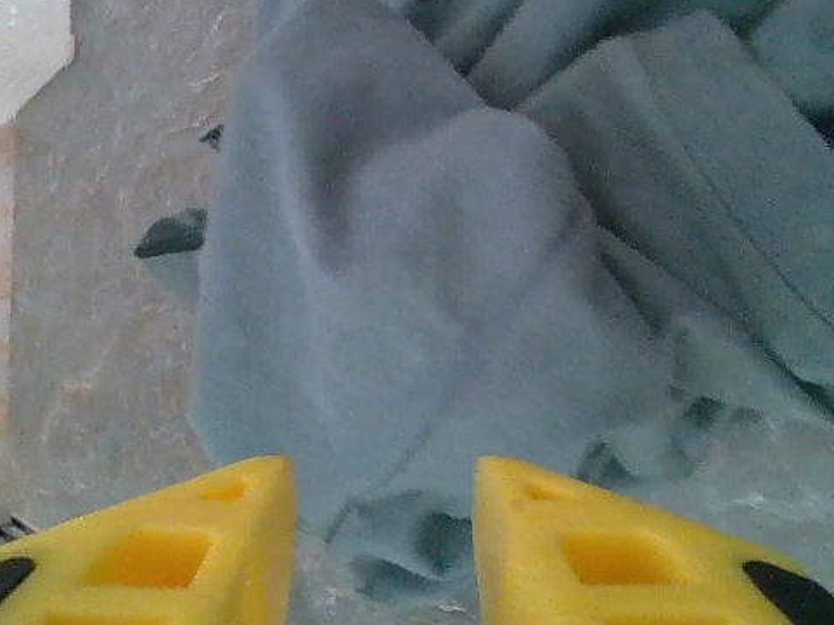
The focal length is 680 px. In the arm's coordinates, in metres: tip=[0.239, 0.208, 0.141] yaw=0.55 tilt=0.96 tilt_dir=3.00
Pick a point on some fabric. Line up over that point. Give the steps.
Fabric: pixel (616, 108)
Where the gripper would land: (587, 436)
Gap right in the image ≈ -0.006 m (measured parallel to the ground, though from here the point appears right of the landing spot)
Gap up in the image ≈ 0.071 m
Image right, in the arm's axes = (cos(yaw), sin(yaw)) = (cos(0.55), sin(0.55)) = (0.853, 0.523)
Image up, in the arm's axes = (-sin(yaw), cos(yaw)) = (-0.523, 0.853)
Move = gap right × image right + gap up × image up = -0.006 × (0.853, 0.523) + 0.071 × (-0.523, 0.853) = (-0.042, 0.057) m
Target = tip + move = (0.239, 0.208) + (-0.042, 0.057) = (0.197, 0.265) m
Distance to move = √((-0.042)² + 0.057²) = 0.071 m
Lined up before the move (within 0.02 m)? 0.071 ≥ 0.02, so no
